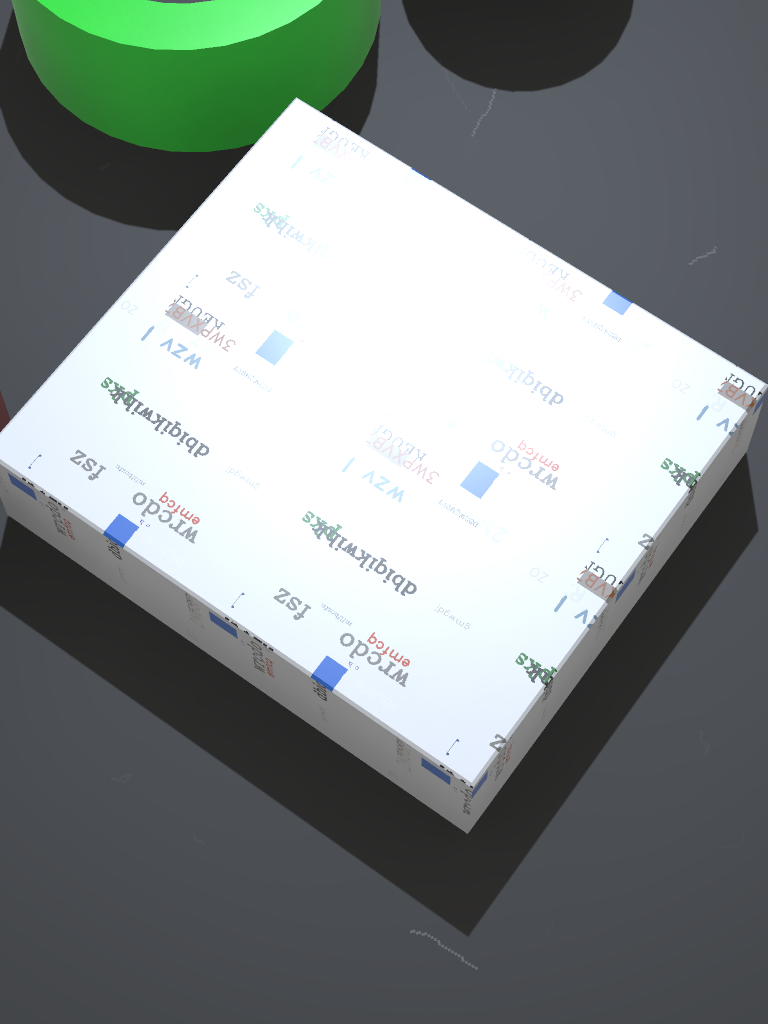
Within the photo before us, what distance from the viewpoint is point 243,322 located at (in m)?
0.562

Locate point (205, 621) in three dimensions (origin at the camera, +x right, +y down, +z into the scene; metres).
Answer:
(-0.043, 0.027, 0.543)

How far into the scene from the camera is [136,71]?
596 mm

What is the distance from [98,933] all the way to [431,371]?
15.9cm

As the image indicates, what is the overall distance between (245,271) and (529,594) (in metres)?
0.113

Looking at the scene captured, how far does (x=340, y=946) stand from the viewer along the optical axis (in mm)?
536

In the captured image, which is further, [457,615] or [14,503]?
[14,503]

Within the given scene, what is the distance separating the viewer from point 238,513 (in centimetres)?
54.0

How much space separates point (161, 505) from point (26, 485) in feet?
0.113

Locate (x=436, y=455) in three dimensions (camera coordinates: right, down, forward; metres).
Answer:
(0.013, -0.014, 0.546)

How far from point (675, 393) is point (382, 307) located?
3.01 inches

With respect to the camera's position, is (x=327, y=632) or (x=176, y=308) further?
(x=176, y=308)

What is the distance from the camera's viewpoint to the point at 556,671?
0.524m

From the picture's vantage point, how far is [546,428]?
54.9 centimetres

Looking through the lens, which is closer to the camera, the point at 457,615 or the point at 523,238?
the point at 457,615

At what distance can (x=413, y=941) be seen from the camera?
1.761ft

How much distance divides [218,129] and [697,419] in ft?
0.538

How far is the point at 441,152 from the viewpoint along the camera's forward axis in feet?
2.062

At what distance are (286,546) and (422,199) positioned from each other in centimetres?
10.3

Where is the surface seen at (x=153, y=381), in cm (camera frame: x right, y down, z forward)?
(-5.7, -3.2, 55.5)

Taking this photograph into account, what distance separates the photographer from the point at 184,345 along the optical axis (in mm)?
559
